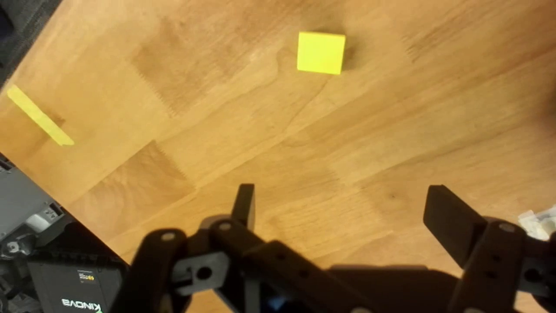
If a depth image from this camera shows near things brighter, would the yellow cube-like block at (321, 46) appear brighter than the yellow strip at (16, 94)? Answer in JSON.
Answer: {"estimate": "yes"}
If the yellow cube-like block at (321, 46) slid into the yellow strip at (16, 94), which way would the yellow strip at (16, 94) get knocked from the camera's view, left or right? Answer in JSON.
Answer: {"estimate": "left"}
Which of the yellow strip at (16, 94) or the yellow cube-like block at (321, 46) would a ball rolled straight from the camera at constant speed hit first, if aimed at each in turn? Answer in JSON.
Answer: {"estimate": "the yellow cube-like block"}
